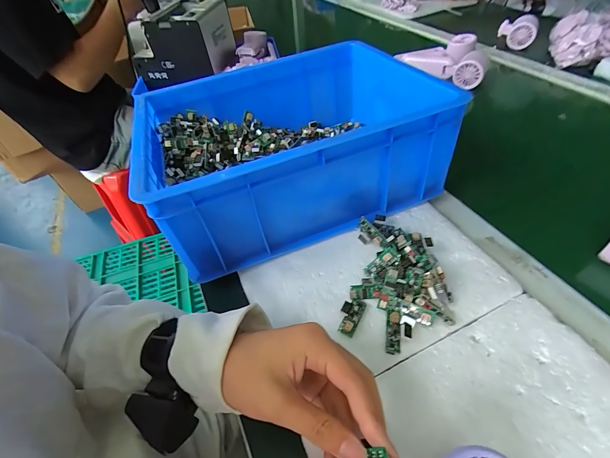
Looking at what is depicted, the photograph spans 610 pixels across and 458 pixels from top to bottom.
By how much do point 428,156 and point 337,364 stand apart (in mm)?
243

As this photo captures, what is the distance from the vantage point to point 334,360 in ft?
0.701

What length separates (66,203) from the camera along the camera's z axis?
1.701 m

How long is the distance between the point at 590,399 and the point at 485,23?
1258mm

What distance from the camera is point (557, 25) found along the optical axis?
64.1 cm

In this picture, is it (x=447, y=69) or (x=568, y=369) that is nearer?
(x=568, y=369)

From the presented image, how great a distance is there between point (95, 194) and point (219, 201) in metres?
1.418

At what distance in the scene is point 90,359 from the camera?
0.275 m

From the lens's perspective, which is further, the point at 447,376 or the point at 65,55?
the point at 65,55

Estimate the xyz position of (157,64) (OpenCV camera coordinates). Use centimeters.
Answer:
(-29.6, -33.0, 62.0)

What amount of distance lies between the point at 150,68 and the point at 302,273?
0.566m

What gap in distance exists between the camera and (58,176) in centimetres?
129.3

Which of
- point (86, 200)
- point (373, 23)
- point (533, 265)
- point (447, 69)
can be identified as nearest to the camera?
point (533, 265)

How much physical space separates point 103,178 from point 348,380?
101.8 centimetres

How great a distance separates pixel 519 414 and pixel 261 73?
0.478 meters

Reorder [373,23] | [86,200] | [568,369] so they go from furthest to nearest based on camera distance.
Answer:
[86,200] > [373,23] > [568,369]

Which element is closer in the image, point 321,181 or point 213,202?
point 213,202

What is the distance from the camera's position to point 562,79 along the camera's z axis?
1.981 ft

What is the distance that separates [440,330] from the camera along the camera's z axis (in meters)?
0.284

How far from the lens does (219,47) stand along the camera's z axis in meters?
0.631

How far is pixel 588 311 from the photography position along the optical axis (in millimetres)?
300

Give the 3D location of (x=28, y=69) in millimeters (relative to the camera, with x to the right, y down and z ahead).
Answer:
(-611, -352, 680)

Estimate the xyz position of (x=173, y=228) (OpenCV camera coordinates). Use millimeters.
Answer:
(-123, 0, 288)
